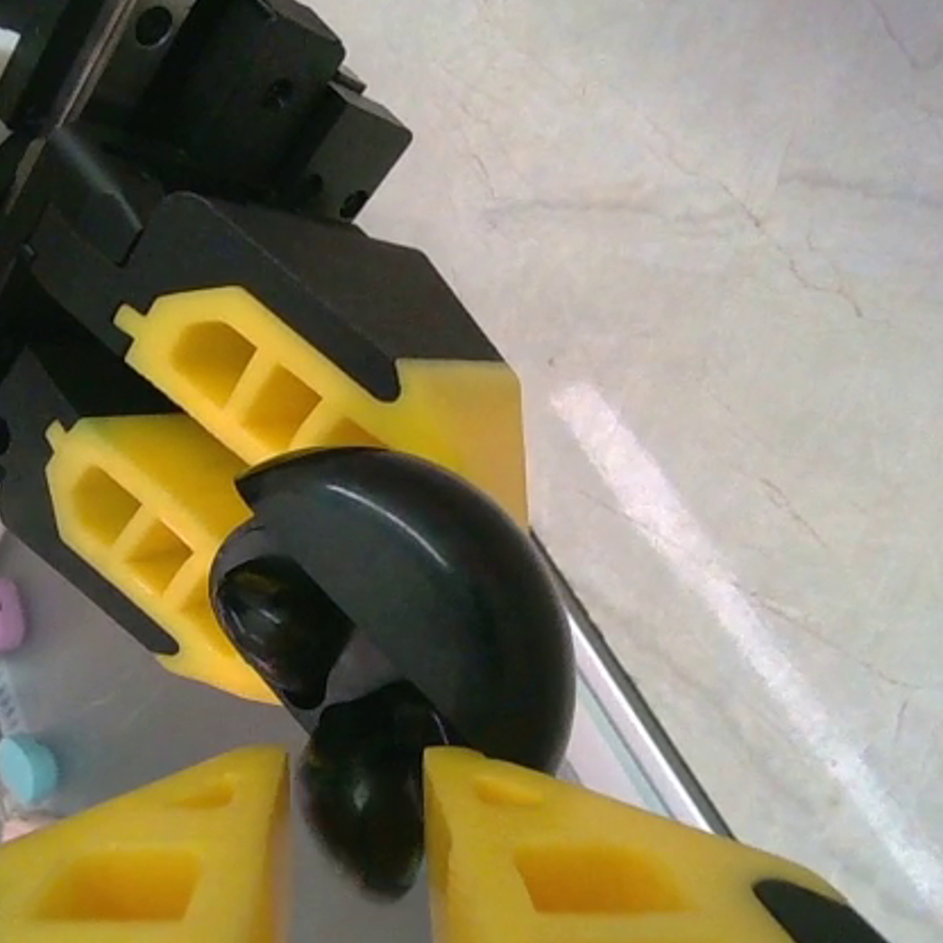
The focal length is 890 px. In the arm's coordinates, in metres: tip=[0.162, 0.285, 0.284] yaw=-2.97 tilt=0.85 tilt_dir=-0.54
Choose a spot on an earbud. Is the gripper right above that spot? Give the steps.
Earbud: at (370, 799)
Going straight down, the gripper lands at: (363, 790)
Offset right in the picture: about 0.001 m
Offset up in the picture: about 0.000 m
Picture right, in the arm's axes = (cos(yaw), sin(yaw)) = (cos(-2.97), sin(-2.97)) = (-0.985, -0.171)
Picture up, in the arm's axes = (-sin(yaw), cos(yaw)) = (0.171, -0.985)
Move = offset right * picture right + offset up * picture up = 0.001 * (-0.985, -0.171) + 0.000 * (0.171, -0.985) = (-0.001, 0.000) m
Target = tip + move = (0.162, 0.285) + (-0.001, 0.000) = (0.161, 0.285) m
Length of the move = sqrt((-0.001)^2 + 0.000^2) = 0.001 m
Lined up (within 0.02 m)? 0.001 < 0.02, so yes
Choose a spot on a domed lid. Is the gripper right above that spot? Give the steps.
Domed lid: at (422, 590)
Going straight down, the gripper lands at: (363, 790)
Offset right in the picture: about 0.010 m
Offset up in the picture: about 0.022 m
Picture right, in the arm's axes = (cos(yaw), sin(yaw)) = (cos(-2.97), sin(-2.97)) = (-0.985, -0.171)
Picture up, in the arm's axes = (-sin(yaw), cos(yaw)) = (0.171, -0.985)
Move = offset right * picture right + offset up * picture up = 0.010 * (-0.985, -0.171) + 0.022 * (0.171, -0.985) = (-0.006, -0.023) m
Target = tip + move = (0.162, 0.285) + (-0.006, -0.023) = (0.156, 0.262) m
Length of the move = sqrt((-0.006)^2 + (-0.023)^2) = 0.024 m
Lined up (within 0.02 m)? 0.024 >= 0.02, so no
